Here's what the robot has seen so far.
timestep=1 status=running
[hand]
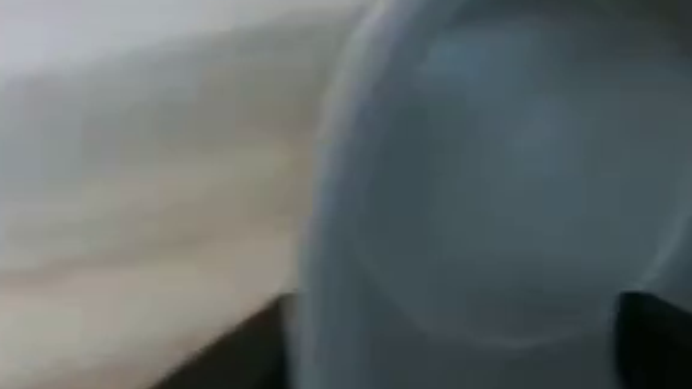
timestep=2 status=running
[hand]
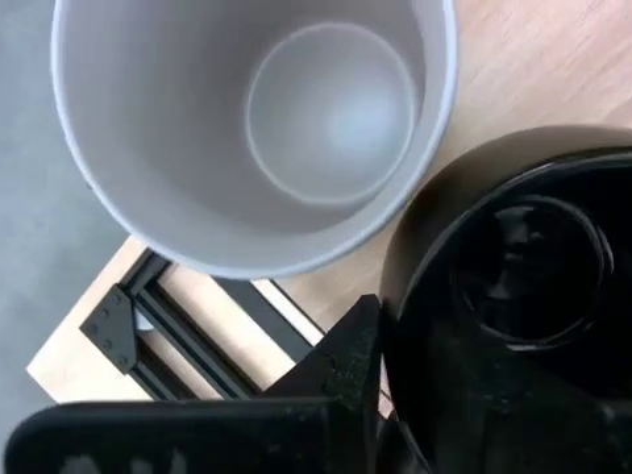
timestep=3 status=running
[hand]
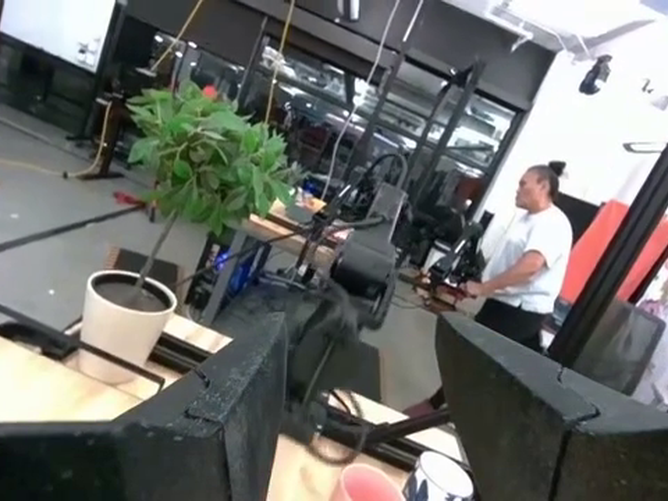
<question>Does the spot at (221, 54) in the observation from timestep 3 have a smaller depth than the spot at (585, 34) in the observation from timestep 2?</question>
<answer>No</answer>
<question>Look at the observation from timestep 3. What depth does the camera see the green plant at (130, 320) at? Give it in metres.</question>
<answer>0.652</answer>
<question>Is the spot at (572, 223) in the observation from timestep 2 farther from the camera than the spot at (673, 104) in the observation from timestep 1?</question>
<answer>Yes</answer>
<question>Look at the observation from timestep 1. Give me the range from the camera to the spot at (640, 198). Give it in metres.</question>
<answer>0.136</answer>
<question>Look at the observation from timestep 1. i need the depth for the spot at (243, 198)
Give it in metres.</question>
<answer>0.175</answer>
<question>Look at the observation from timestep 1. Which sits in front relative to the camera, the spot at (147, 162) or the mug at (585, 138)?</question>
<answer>mug at (585, 138)</answer>
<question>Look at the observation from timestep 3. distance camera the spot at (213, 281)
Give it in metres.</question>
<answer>2.624</answer>
